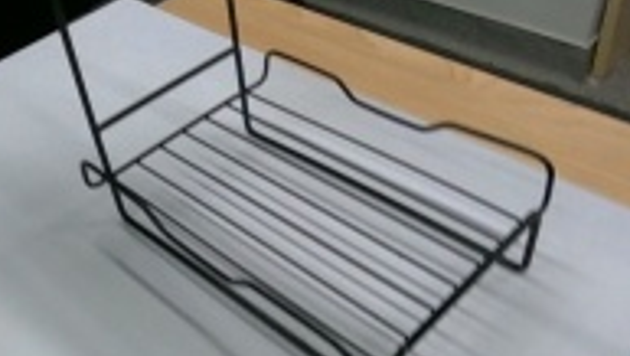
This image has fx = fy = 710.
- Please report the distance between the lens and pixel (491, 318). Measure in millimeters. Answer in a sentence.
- The range from the camera to pixel (491, 318) is 345mm.
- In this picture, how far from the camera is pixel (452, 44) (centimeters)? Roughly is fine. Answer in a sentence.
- The depth of pixel (452, 44) is 167cm.
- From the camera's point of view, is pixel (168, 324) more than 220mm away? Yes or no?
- Yes
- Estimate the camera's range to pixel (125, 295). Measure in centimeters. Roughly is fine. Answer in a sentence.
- The depth of pixel (125, 295) is 36cm.
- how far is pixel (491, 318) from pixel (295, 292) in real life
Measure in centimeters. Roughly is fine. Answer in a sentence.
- Pixel (295, 292) and pixel (491, 318) sit about 10cm from each other.
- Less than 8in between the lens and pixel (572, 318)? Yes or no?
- No
